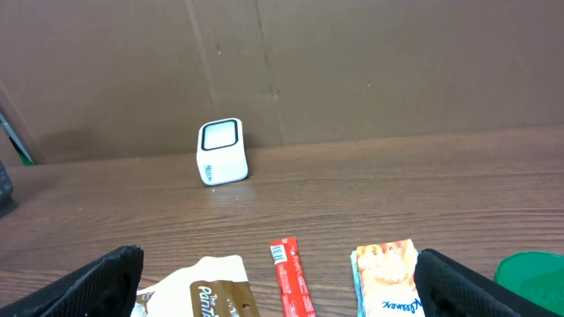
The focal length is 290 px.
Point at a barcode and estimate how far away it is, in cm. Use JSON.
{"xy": [277, 249], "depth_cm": 34.3}
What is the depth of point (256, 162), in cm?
59.5
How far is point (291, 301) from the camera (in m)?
0.28
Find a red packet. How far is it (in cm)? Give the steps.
Location: (294, 293)
Edge pixels: (279, 281), (303, 276)
Size in the image = √((303 - 279)² + (281 - 276)²) = 25 px
Real size ≈ 2.6 cm
Depth = focal length × real size / size in the image = 290 × 2.6 / 25 = 30.2 cm
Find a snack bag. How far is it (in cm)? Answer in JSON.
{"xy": [204, 291], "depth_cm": 28.5}
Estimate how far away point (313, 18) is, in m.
0.52
